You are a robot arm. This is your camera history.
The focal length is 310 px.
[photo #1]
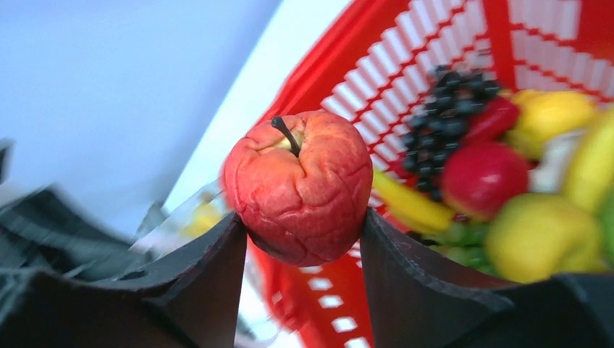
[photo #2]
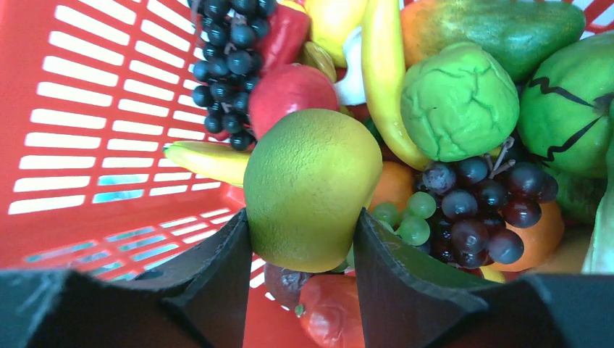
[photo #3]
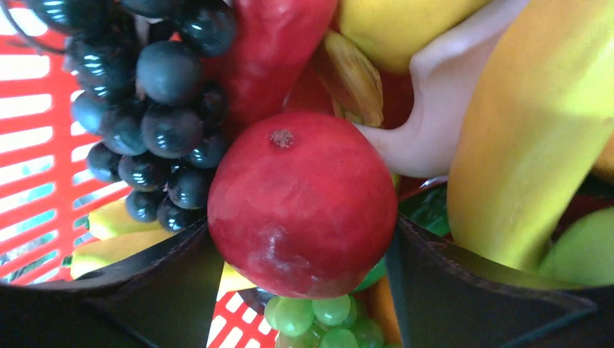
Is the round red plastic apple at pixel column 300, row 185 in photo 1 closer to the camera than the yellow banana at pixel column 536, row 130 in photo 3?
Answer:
no
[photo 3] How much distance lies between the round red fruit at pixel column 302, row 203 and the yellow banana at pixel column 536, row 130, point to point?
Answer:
65 millimeters
